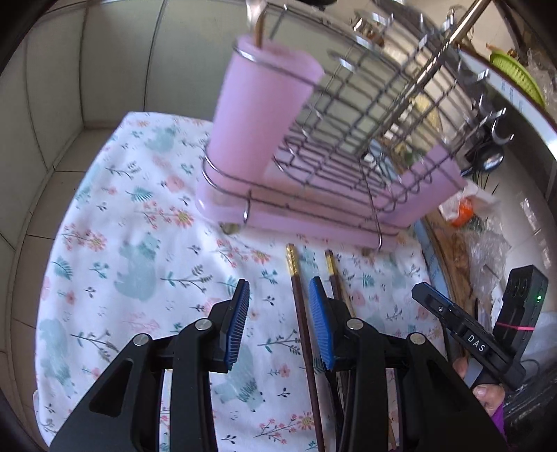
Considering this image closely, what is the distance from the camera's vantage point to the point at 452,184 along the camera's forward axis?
170mm

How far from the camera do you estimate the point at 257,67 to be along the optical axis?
9.4 cm

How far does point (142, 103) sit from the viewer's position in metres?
0.69

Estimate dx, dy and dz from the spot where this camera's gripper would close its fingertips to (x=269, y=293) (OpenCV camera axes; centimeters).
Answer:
(-0.8, 2.5, 6.3)

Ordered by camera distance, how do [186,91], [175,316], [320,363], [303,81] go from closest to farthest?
1. [303,81]
2. [175,316]
3. [320,363]
4. [186,91]

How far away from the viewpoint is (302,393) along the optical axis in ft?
0.49

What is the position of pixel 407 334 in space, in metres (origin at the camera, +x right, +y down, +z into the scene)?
(0.176, 0.144, 0.227)

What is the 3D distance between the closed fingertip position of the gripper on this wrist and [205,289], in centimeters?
7.6

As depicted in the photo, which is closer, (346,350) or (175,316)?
(346,350)

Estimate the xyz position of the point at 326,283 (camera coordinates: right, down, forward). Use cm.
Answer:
(5.2, 5.9, 22.5)

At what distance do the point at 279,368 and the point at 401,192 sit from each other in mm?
225

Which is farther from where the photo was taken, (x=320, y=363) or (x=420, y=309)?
(x=420, y=309)

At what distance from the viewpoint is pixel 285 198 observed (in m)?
0.21

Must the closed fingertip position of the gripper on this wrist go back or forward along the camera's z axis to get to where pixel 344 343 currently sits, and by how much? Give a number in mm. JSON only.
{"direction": "back", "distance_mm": 60}

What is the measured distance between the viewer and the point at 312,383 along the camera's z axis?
15.5 centimetres

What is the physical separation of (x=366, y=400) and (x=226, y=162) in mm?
169

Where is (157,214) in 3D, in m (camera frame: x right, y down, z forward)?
(-0.117, -0.014, 0.183)

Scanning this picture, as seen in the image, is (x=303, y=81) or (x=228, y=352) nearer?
(x=228, y=352)

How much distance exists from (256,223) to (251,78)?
0.417 feet

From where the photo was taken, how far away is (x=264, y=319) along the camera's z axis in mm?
178

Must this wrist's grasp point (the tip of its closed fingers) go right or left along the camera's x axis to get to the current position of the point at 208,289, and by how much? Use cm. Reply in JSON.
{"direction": "left", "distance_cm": 6.0}

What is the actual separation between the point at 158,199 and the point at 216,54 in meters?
0.78

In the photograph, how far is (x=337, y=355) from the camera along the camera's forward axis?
2.59 inches

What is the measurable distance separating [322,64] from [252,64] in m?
0.88

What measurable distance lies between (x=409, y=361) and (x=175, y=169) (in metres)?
0.26

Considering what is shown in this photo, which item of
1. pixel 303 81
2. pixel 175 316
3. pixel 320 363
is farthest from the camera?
pixel 320 363

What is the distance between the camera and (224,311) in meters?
0.09
